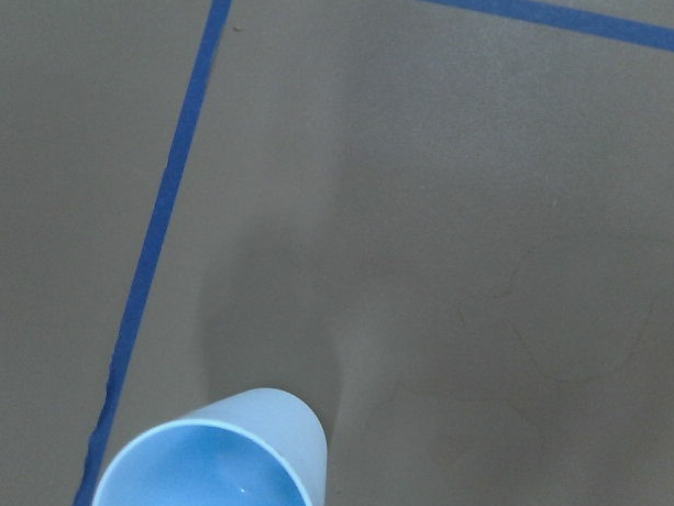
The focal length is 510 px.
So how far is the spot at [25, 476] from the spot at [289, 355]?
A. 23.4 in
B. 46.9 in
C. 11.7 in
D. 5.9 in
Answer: D
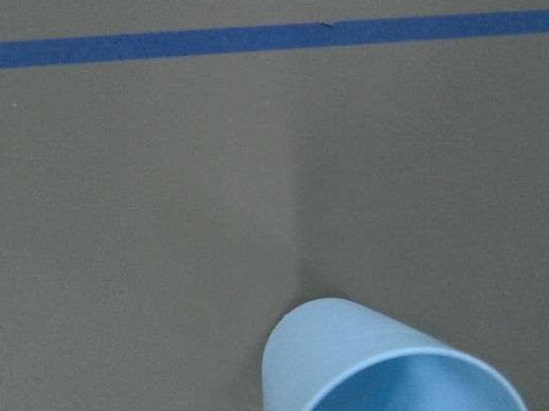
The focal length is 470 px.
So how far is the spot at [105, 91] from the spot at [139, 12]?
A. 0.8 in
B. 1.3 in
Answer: B
